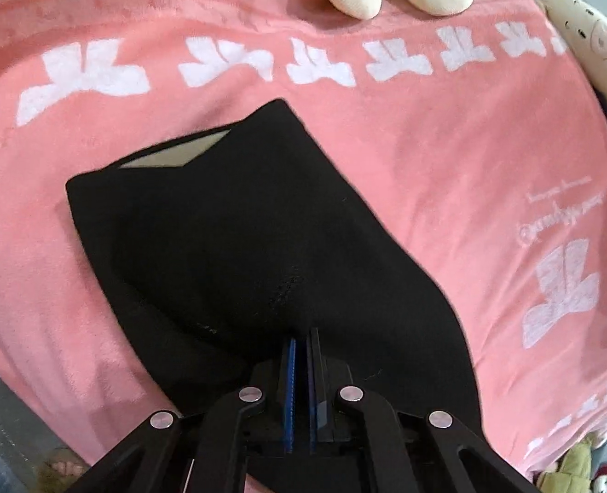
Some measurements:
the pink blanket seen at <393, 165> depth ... 36.1 centimeters
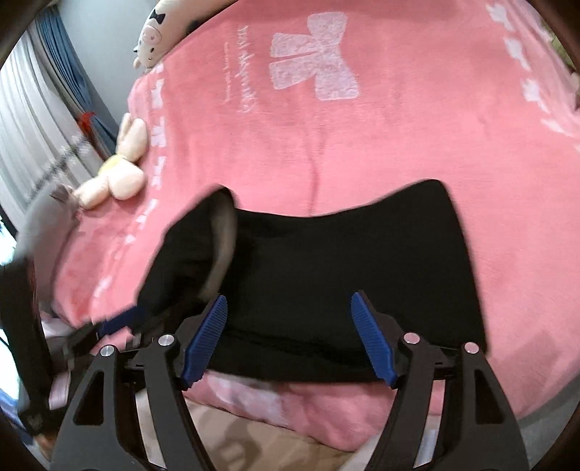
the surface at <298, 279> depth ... 21.3 centimeters
